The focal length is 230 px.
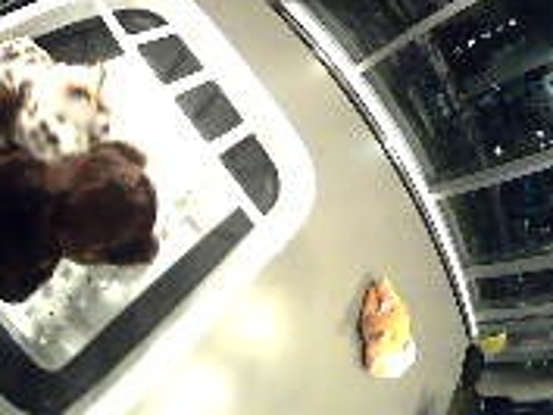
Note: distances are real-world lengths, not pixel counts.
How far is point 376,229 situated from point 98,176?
1.771 ft

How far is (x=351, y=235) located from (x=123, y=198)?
425 millimetres

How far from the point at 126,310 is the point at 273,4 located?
1762mm

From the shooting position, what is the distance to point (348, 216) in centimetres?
47.3

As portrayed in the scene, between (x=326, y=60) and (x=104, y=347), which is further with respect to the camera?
(x=326, y=60)

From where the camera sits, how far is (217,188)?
0.882ft

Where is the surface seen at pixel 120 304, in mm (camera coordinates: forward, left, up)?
(194, 154, -98)

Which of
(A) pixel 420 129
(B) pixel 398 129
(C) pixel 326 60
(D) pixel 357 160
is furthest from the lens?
(A) pixel 420 129

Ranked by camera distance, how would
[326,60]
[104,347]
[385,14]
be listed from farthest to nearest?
[385,14] > [326,60] > [104,347]

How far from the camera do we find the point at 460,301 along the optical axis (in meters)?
2.294

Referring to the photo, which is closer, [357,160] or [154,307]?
[154,307]

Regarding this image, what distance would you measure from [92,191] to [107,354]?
14.1 centimetres

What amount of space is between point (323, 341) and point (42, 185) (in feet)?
1.412

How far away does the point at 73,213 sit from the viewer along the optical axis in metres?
0.107

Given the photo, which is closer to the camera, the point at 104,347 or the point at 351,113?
the point at 104,347

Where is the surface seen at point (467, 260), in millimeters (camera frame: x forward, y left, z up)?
(2298, -2270, -629)

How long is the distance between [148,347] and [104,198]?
0.334ft

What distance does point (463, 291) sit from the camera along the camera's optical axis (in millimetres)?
2230

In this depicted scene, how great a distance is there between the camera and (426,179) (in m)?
1.957

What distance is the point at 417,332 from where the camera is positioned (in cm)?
59.3

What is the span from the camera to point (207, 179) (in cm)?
26.6

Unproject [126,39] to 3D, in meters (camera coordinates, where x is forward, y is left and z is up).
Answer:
(0.147, 0.126, 0.145)

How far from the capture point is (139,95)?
0.236 meters
